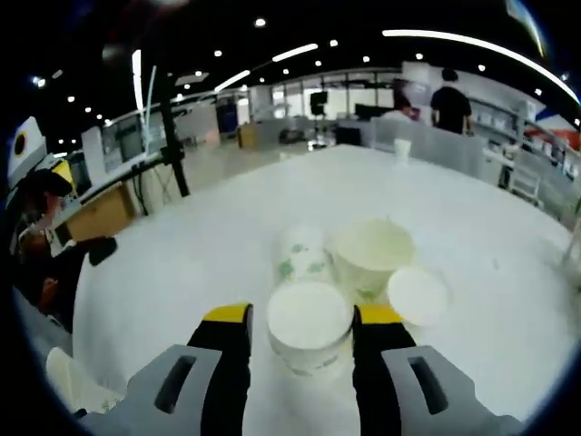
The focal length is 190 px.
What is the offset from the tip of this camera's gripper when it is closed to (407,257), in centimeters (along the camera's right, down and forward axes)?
(7.2, -2.7, 0.5)

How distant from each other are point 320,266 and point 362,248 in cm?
4.2

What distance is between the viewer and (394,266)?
127mm

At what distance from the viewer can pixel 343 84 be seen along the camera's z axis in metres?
4.254

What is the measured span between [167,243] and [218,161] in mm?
4392

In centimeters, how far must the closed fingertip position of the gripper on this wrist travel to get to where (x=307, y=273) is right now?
3.6

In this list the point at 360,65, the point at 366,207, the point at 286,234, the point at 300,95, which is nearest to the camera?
the point at 286,234

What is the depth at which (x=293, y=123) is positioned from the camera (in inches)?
177.33

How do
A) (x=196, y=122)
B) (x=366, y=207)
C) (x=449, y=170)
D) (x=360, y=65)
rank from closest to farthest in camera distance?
(x=366, y=207) < (x=449, y=170) < (x=360, y=65) < (x=196, y=122)

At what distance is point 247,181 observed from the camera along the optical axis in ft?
1.796

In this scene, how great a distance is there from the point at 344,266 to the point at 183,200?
1.651 ft

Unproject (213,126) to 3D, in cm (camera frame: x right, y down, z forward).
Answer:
(-246.1, -266.8, 458.5)

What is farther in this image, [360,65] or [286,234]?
[360,65]

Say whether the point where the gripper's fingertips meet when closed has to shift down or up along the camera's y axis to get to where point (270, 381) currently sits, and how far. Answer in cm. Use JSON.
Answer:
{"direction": "down", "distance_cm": 8.3}

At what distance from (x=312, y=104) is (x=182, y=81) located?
358.4 cm

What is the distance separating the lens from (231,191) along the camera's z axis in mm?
491

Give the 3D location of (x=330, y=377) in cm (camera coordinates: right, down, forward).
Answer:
(2.6, 13.4, 12.4)

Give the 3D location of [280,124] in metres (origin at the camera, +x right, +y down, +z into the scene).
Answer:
(-0.520, -2.407, 4.388)

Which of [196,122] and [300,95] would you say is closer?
[196,122]

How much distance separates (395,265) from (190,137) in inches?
226.84

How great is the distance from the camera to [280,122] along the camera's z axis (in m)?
4.361

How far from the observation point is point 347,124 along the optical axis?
13.052 feet

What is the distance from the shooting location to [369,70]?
3764 millimetres

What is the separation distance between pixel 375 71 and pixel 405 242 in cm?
568.8

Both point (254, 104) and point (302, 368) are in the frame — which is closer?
point (302, 368)

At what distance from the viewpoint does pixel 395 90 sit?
195.3 cm

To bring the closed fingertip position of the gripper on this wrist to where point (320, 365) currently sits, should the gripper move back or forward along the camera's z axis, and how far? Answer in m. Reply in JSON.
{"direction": "back", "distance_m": 0.028}
